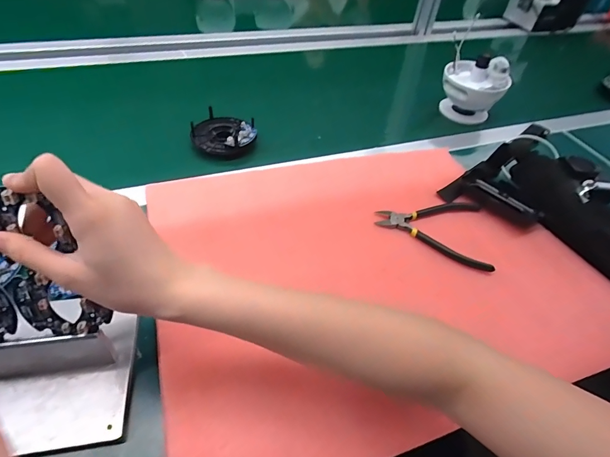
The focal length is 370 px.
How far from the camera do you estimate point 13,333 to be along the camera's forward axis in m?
0.295

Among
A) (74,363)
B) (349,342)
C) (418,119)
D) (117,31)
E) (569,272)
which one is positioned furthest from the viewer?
(117,31)

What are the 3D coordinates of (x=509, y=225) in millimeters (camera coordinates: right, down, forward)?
(285, -4, 515)

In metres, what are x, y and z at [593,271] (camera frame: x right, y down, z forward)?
(0.362, 0.054, 0.463)

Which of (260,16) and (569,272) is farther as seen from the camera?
(260,16)

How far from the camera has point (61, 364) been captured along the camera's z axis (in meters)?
0.330

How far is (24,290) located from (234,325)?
6.36 inches

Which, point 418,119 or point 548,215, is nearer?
point 548,215

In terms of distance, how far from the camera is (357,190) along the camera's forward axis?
0.534 metres

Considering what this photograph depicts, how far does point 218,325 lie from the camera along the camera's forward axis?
0.273 metres

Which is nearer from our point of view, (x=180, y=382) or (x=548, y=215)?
(x=180, y=382)

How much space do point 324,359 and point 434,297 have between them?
27.7 cm

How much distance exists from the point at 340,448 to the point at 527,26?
1355mm

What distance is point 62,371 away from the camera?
334mm

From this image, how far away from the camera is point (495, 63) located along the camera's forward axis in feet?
2.324

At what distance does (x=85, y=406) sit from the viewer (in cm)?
32.0

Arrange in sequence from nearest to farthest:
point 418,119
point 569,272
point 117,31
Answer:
point 569,272 < point 418,119 < point 117,31

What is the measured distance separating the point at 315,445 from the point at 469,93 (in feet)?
2.107

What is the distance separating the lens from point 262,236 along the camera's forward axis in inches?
20.97

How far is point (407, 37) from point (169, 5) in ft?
2.443

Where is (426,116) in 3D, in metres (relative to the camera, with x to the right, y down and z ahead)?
(0.357, -0.329, 1.087)

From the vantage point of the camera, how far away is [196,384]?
33.7 centimetres

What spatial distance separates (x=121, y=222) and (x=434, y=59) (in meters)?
1.014
